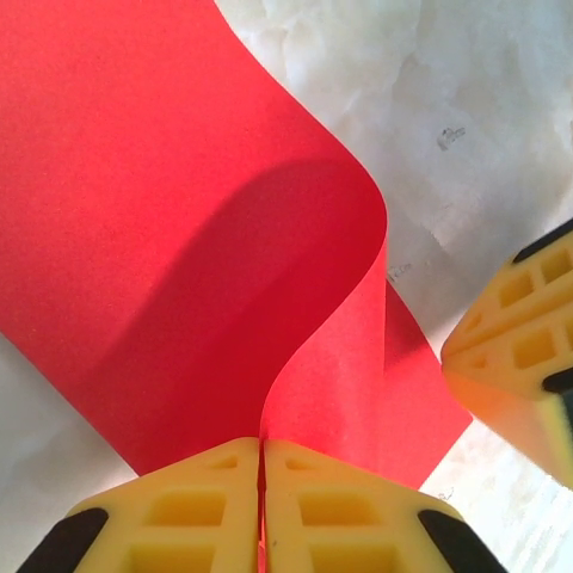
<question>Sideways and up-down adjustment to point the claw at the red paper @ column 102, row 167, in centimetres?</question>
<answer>4.0 centimetres left, 4.9 centimetres up</answer>
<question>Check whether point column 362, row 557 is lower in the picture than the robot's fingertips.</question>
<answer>yes</answer>
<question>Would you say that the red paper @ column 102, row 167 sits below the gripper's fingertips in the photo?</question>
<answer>no</answer>
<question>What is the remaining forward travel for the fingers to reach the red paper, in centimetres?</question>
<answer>approximately 4.7 centimetres</answer>
